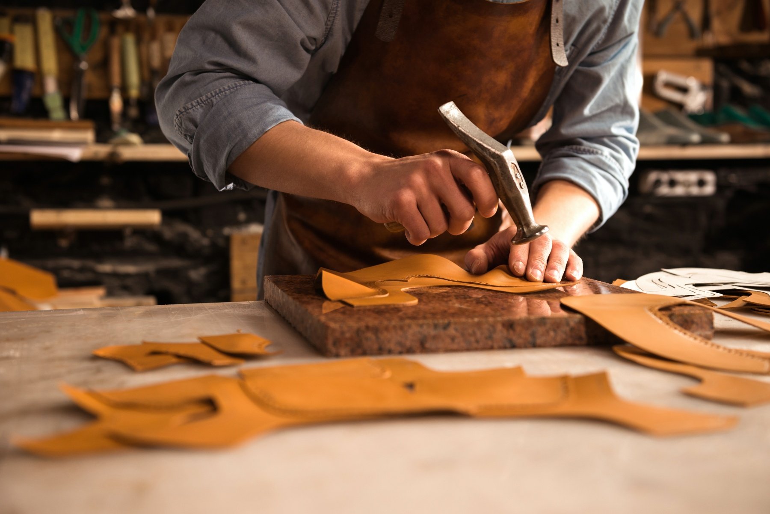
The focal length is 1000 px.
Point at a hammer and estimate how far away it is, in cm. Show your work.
Position in the image: (496, 173)
Opposite edges: (445, 103), (537, 237)
Apparent size = sqrt((537 - 445)^2 + (237 - 103)^2) = 163 px
Actual size: about 14.1 cm
Distance from the camera = focal length * actual size / apparent size = 1000 * 14.1 / 163 = 86.5 cm
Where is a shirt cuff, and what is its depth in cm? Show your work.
Position in the image: (228, 129)
Opposite edges: (191, 166), (268, 88)
Apparent size = sqrt((268 - 191)^2 + (166 - 88)^2) = 110 px
Actual size: about 10.3 cm
Distance from the camera = focal length * actual size / apparent size = 1000 * 10.3 / 110 = 93.6 cm
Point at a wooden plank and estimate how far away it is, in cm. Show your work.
Position in the image: (94, 218)
Opposite edges: (29, 218), (161, 216)
Apparent size = sqrt((161 - 29)^2 + (218 - 216)^2) = 132 px
Actual size: about 24.4 cm
Distance from the camera = focal length * actual size / apparent size = 1000 * 24.4 / 132 = 184.8 cm
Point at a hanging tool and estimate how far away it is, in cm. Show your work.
Position in the image: (79, 52)
Opposite edges: (76, 120), (81, 7)
Apparent size = sqrt((81 - 76)^2 + (120 - 7)^2) = 113 px
Actual size: about 21.0 cm
Distance from the camera = focal length * actual size / apparent size = 1000 * 21.0 / 113 = 185.8 cm
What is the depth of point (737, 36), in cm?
226.0
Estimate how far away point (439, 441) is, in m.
0.623
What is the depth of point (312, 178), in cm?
91.1
